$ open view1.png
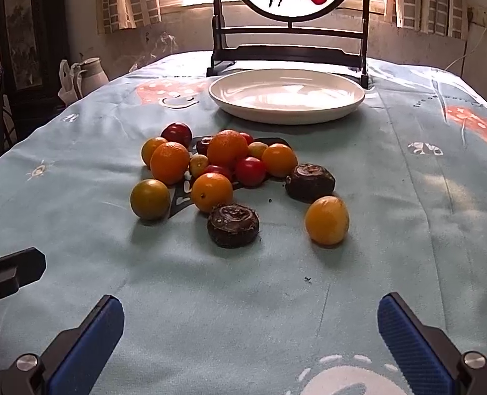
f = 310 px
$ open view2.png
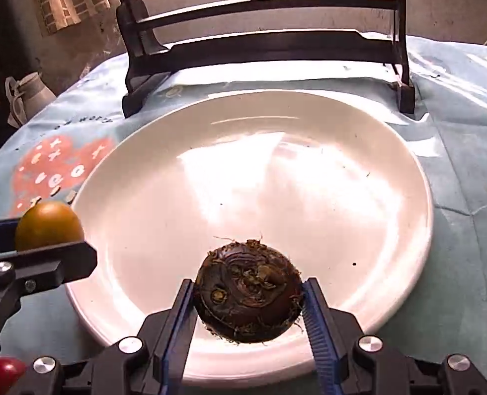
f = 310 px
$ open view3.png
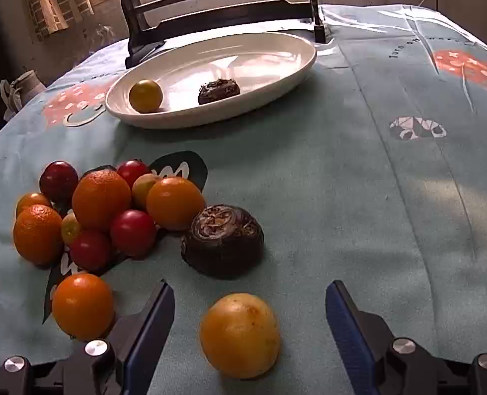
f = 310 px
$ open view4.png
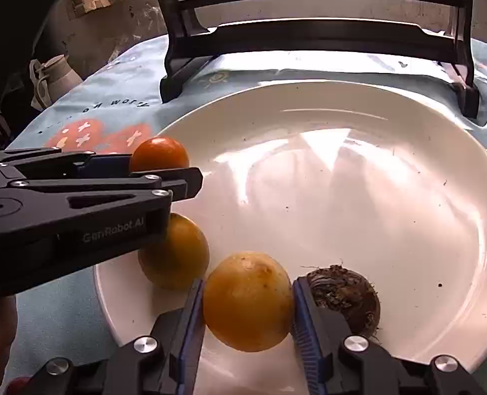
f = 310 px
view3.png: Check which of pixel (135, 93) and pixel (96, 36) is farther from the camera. Pixel (96, 36)
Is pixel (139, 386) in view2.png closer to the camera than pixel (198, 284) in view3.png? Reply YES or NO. YES
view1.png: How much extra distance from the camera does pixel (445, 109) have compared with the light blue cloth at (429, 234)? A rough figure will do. About 0.22 meters
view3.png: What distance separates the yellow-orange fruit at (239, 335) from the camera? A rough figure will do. About 0.11 meters
